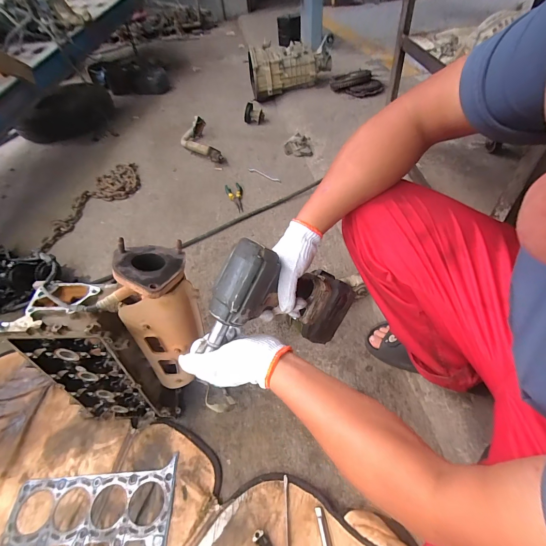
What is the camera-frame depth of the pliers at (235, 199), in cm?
125.6
